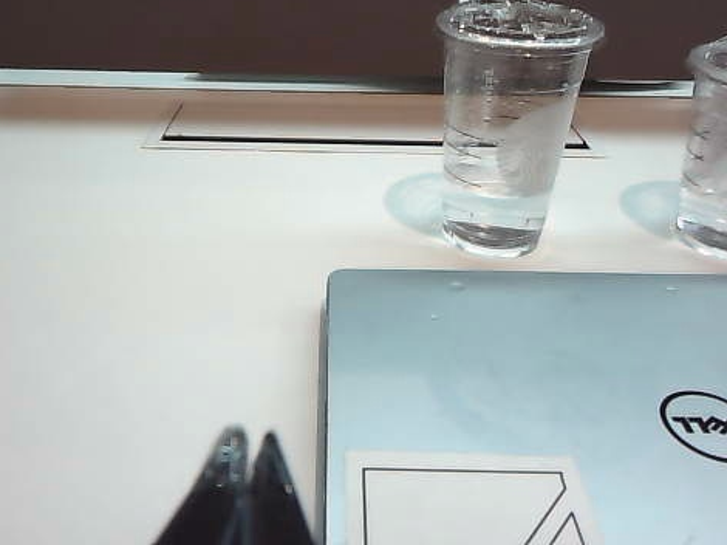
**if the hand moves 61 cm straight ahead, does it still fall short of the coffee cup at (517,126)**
No.

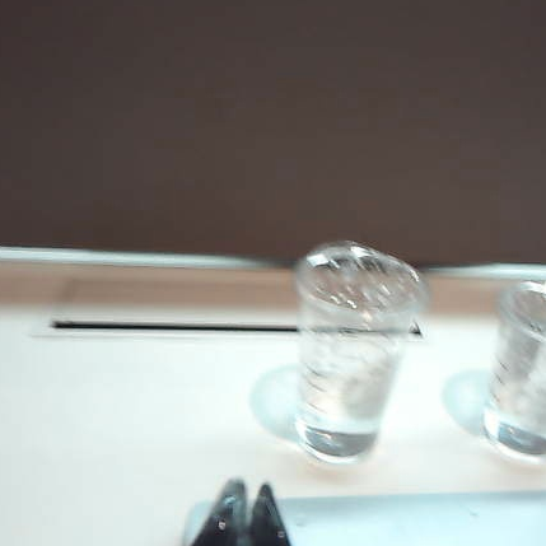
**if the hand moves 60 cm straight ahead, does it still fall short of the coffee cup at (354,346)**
No.

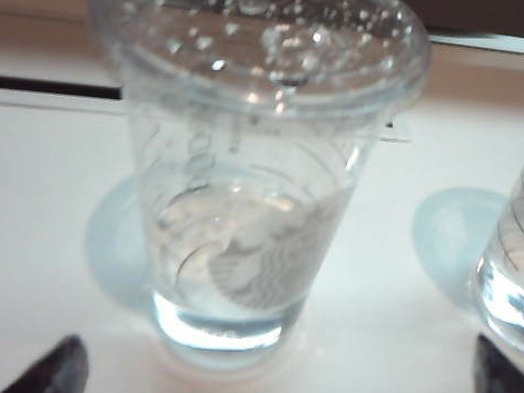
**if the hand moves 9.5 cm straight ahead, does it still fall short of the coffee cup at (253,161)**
No.

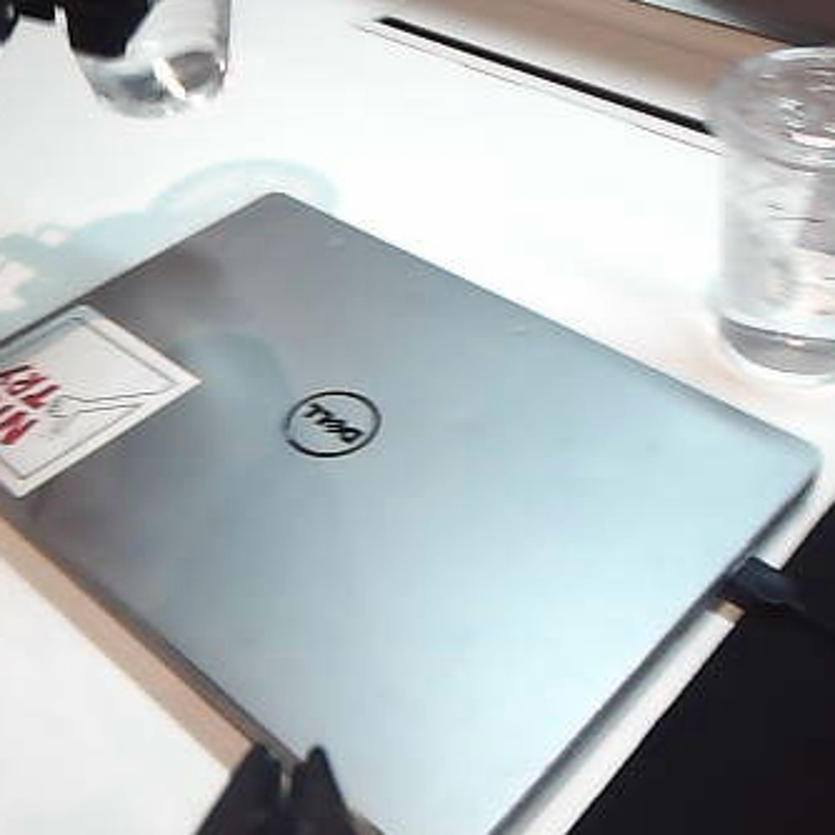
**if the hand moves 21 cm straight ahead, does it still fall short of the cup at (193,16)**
Yes.

